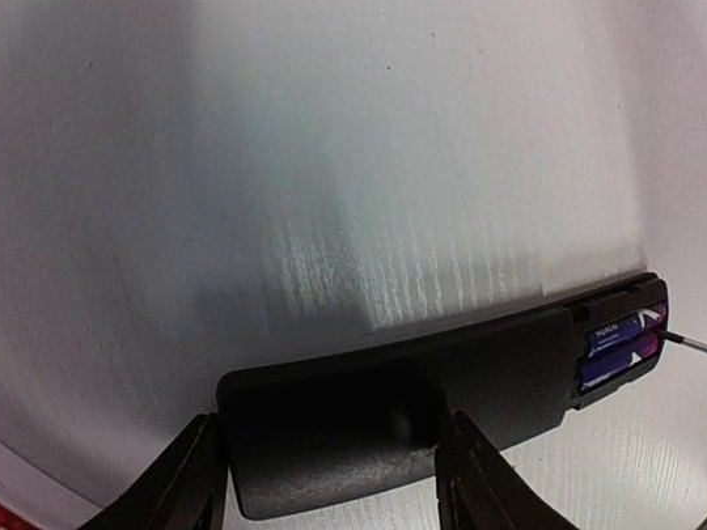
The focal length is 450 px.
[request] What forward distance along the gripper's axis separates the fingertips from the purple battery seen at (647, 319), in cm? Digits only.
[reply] 3.3
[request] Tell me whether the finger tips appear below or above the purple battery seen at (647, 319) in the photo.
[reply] below
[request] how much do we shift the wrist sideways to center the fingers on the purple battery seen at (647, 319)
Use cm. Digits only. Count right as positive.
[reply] 10.7
